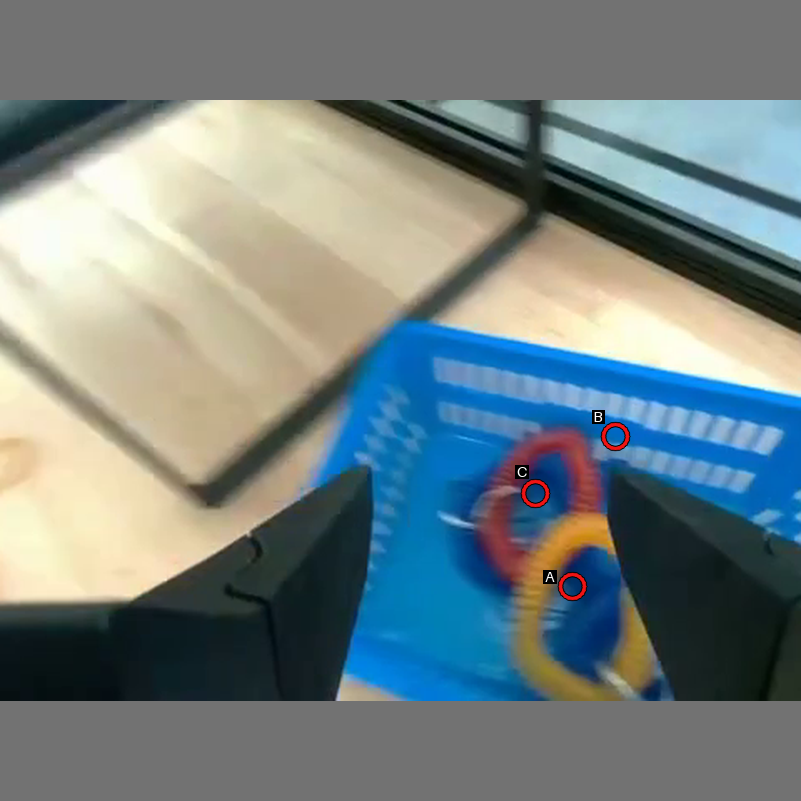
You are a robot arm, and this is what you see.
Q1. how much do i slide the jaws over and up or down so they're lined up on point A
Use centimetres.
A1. right: 3.1, down: 6.3

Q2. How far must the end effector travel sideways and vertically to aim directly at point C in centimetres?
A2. right: 2.3, down: 5.0

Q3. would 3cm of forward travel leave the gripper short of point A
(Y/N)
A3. Y

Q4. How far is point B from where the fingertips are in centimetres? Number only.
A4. 10.3

